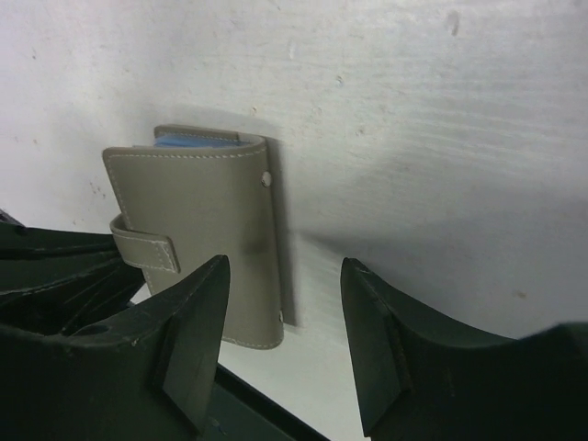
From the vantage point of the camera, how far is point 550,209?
0.10m

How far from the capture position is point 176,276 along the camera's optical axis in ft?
0.59

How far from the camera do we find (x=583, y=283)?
98mm

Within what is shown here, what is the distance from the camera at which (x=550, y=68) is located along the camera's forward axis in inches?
3.31

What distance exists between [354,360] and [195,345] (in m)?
0.05

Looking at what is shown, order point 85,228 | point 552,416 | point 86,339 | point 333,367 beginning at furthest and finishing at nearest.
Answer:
point 85,228, point 333,367, point 86,339, point 552,416

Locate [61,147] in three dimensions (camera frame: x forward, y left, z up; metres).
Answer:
(0.295, 0.190, 0.059)

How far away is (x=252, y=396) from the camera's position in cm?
26.6

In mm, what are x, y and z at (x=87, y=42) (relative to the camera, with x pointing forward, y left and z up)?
(205, 117, 101)

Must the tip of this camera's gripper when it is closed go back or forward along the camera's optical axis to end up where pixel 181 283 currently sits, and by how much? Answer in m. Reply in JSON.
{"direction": "back", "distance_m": 0.040}

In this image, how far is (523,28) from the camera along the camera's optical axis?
3.32 inches

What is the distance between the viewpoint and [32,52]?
0.26 meters

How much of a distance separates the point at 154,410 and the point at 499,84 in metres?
0.11

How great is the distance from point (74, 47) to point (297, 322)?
209 mm

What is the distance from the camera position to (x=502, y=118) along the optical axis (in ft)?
0.31

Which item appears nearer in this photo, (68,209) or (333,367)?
(333,367)

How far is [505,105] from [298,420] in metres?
0.23

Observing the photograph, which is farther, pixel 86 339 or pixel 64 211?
pixel 64 211

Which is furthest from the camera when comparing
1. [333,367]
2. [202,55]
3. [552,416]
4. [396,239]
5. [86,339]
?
[333,367]

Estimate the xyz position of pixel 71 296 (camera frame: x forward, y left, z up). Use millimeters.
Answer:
(192, 118, -41)

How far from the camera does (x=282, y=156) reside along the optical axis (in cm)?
14.8

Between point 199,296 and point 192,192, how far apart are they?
6.0 cm

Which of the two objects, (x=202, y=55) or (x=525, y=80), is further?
(x=202, y=55)

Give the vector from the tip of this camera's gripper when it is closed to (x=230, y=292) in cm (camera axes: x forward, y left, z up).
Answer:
(2.0, 2.6, -1.6)

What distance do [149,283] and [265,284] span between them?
0.231 ft

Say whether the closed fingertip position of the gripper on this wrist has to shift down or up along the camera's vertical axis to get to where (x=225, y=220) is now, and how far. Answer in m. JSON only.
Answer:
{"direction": "up", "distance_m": 0.018}

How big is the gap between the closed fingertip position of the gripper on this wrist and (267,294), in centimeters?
2.6
